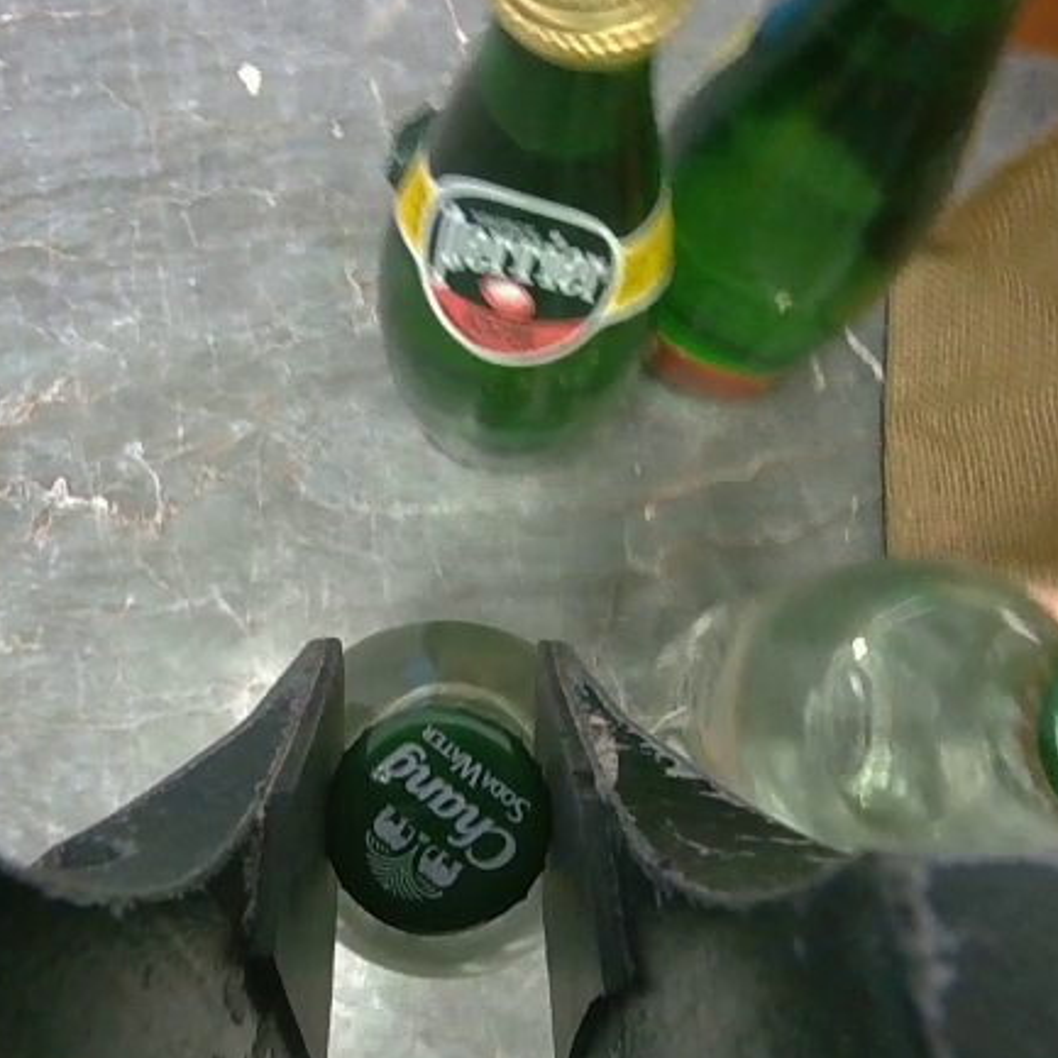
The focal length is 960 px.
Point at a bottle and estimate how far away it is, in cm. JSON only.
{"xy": [819, 150], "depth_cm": 18.3}
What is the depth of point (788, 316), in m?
0.23
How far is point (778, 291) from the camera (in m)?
0.22
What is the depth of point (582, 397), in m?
0.22
